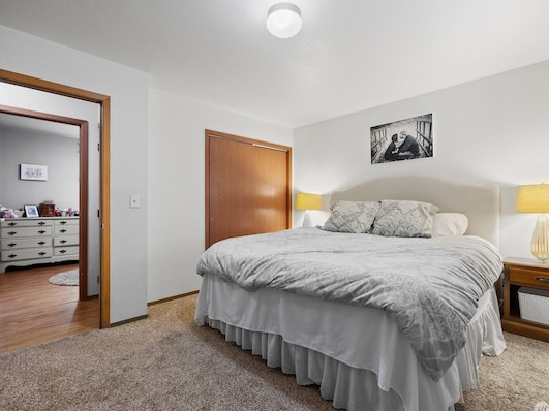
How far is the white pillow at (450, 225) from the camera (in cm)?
286.5
